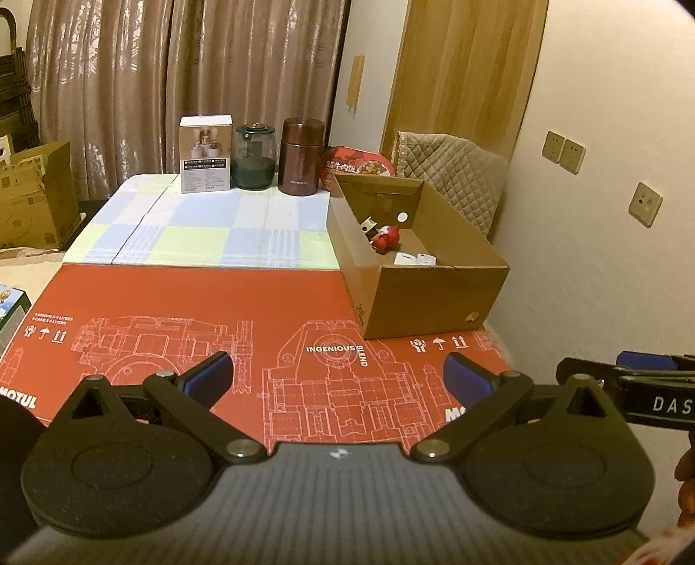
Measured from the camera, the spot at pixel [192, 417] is 7.0 centimeters away.
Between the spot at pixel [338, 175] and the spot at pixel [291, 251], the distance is 18.6 centimeters.
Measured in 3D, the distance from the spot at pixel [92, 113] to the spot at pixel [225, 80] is 78.8 centimeters.
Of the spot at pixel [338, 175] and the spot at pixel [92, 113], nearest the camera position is the spot at pixel [338, 175].
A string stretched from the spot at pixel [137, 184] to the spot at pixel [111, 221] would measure 20.7 centimeters.
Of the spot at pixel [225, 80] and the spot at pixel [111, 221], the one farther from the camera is the spot at pixel [225, 80].
